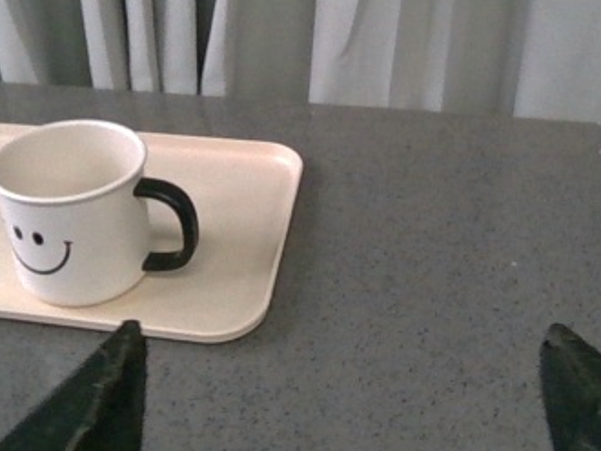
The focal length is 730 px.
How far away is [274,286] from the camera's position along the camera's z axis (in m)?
0.465

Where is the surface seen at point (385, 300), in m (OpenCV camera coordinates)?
(0.054, 0.048, 0.466)

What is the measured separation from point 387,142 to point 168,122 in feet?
0.658

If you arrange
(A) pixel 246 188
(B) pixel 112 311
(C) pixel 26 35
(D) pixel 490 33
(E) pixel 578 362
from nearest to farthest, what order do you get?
(E) pixel 578 362
(B) pixel 112 311
(A) pixel 246 188
(D) pixel 490 33
(C) pixel 26 35

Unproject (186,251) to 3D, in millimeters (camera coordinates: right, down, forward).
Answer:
(-71, 16, 455)

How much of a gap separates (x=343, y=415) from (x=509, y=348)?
112 mm

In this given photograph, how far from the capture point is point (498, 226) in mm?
533

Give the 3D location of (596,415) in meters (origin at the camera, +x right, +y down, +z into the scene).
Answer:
(0.033, 0.021, 0.084)

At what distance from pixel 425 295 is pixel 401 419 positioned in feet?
0.333

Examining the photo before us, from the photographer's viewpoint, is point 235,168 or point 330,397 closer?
point 330,397

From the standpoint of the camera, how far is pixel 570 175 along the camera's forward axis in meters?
0.591

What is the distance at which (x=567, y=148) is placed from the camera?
62.8 centimetres

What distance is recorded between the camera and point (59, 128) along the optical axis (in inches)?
18.33

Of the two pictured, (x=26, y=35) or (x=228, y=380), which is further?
(x=26, y=35)

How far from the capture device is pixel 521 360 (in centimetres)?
42.6

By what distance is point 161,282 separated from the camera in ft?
1.562

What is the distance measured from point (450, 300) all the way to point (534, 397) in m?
0.084

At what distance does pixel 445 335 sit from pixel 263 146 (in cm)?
23.8

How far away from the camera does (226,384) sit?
40.9cm

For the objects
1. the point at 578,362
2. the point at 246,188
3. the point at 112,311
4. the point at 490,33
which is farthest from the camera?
the point at 490,33

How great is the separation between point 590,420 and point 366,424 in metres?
0.313

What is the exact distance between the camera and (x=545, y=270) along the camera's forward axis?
1.615ft

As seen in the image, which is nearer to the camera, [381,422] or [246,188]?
[381,422]
